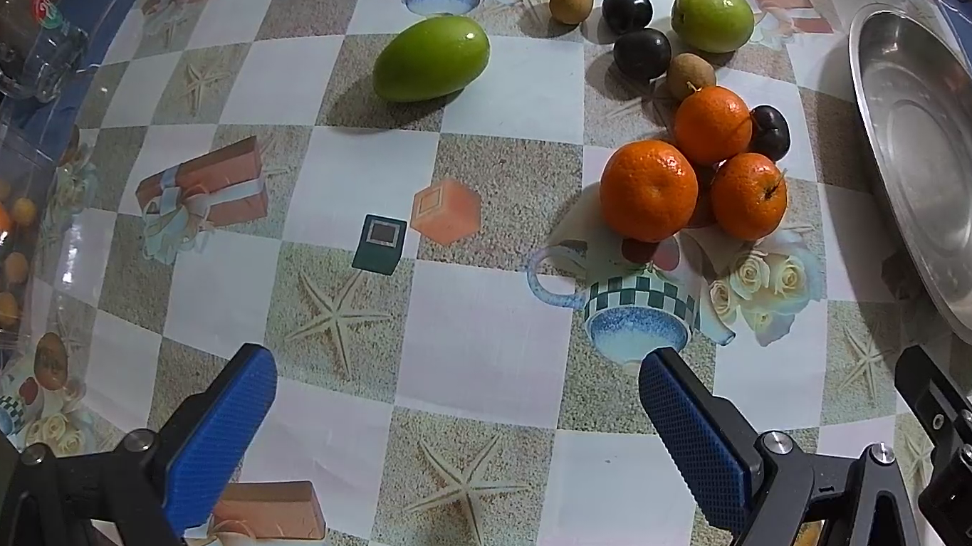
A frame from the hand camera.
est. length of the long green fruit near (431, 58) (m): 0.06
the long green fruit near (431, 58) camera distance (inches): 7
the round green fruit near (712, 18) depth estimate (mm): 173
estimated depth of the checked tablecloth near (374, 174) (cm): 20
